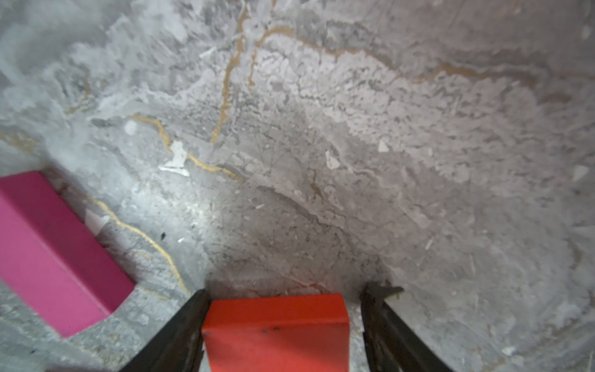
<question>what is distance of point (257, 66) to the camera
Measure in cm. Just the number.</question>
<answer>7.1</answer>
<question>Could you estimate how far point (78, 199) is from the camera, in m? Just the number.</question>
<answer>0.085</answer>
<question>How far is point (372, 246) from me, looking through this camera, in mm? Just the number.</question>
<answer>89</answer>
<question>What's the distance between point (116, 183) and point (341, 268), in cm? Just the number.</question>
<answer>9.9</answer>
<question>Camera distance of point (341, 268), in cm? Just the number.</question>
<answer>9.2</answer>
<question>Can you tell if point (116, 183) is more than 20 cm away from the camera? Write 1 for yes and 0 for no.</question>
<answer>0</answer>
